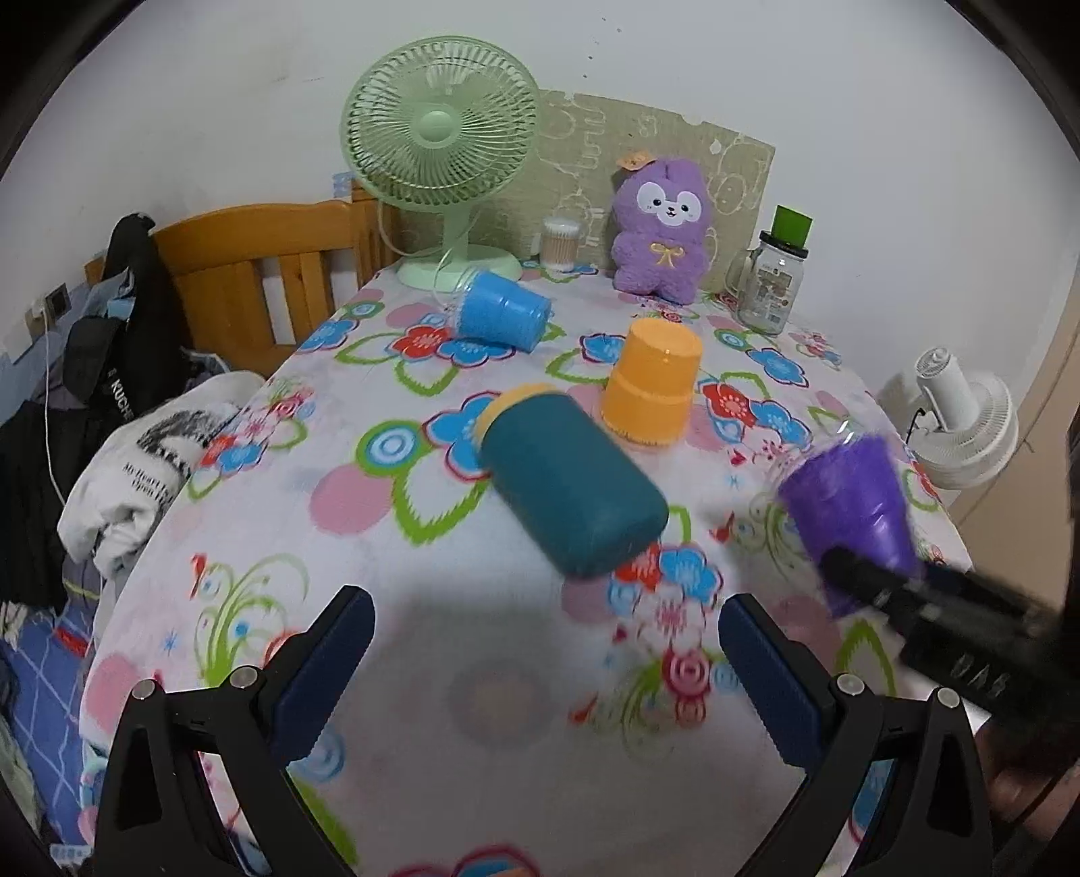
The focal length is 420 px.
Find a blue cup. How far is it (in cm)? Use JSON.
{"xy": [500, 312], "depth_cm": 35.0}
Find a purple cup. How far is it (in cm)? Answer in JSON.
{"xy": [845, 498], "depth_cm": 14.6}
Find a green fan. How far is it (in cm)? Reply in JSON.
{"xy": [440, 120], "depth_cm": 29.3}
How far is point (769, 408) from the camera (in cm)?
36.5
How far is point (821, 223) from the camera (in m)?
0.49
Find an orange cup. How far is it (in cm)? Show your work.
Pixel: (646, 400)
Edges: (612, 369), (693, 394)
Apparent span = sqrt((693 - 612)^2 + (394 - 369)^2) = 85 px
Real span: about 5.8 cm
Distance from the camera = focal length * real span / apparent span = 420 * 5.8 / 85 = 28.7 cm
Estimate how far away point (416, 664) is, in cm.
17.5
